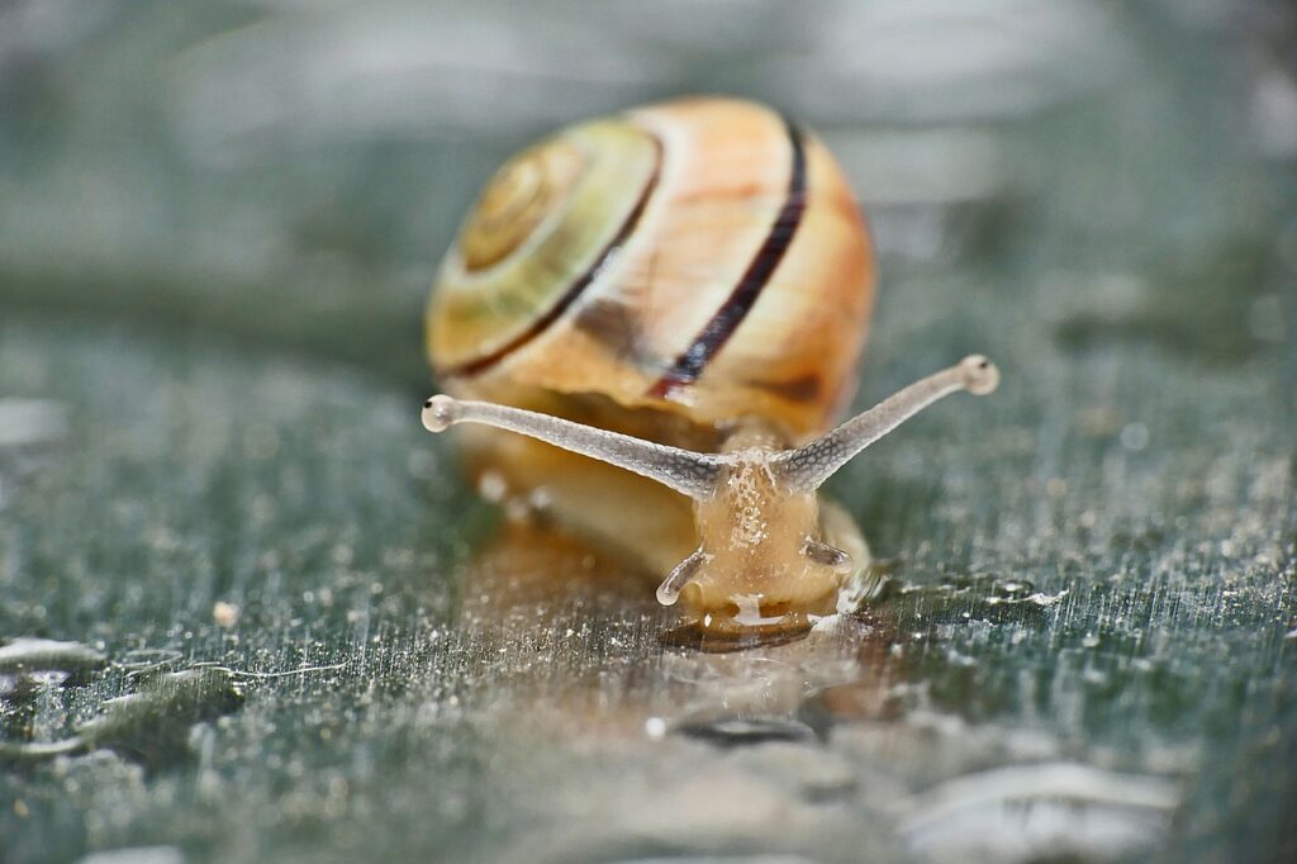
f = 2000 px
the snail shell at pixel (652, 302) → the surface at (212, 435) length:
2.2 cm
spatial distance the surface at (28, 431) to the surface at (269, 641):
2.4 cm
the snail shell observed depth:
7.6 cm
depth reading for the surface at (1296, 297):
9.1 cm
